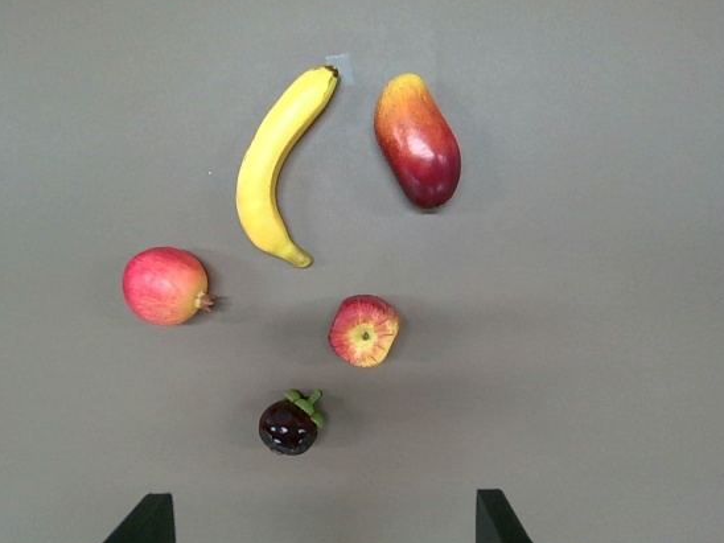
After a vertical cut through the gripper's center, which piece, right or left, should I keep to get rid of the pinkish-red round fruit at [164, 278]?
right
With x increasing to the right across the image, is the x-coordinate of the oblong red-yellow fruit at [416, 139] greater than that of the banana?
yes
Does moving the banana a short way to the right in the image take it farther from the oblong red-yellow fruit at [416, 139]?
no
